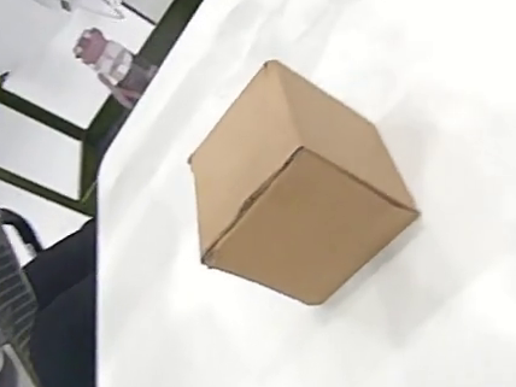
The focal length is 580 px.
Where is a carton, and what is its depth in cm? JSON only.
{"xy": [299, 188], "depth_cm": 26.9}
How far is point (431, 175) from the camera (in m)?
0.298
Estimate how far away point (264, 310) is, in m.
0.365
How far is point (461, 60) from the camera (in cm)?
31.5
